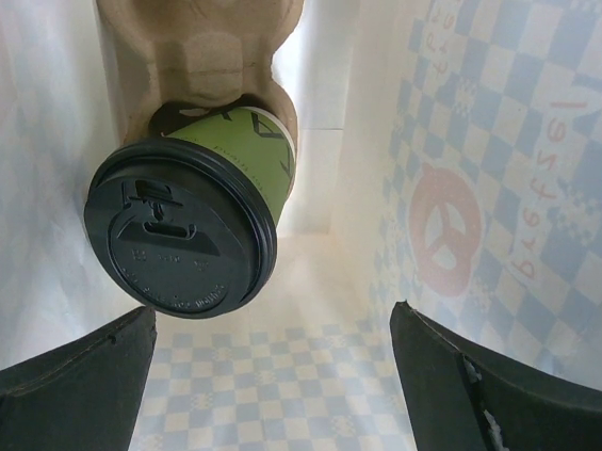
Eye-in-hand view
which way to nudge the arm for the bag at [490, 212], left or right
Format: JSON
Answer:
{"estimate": "right"}
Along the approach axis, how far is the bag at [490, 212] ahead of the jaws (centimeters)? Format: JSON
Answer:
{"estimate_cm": 2.1}
